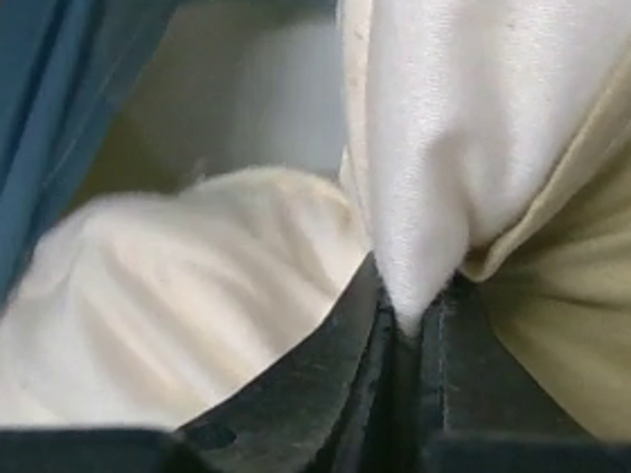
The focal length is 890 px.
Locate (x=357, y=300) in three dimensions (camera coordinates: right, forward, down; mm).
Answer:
(6, 122, 9)

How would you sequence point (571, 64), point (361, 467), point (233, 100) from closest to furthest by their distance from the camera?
point (361, 467) → point (571, 64) → point (233, 100)

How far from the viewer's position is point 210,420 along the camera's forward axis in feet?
0.280

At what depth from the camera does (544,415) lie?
82mm

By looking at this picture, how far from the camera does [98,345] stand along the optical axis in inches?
6.55

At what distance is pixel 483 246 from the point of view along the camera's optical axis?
119 millimetres

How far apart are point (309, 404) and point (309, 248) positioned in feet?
0.243

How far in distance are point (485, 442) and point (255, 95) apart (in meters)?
0.205

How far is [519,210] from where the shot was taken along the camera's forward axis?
114mm

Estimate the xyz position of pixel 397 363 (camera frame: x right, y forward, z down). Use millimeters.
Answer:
(10, 102, 14)

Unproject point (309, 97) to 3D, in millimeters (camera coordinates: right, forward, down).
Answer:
(-1, 234, -37)

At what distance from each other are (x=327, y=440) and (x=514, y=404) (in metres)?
0.019

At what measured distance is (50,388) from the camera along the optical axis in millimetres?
168

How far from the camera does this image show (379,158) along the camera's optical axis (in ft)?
0.380

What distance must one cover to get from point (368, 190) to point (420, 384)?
0.035 meters

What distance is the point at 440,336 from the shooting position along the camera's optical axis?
0.106 metres

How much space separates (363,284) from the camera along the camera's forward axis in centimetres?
13.0

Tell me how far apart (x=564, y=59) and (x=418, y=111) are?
0.020 m

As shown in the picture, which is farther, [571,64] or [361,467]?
[571,64]

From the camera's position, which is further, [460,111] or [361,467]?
[460,111]

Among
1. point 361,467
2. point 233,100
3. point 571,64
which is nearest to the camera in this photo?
point 361,467
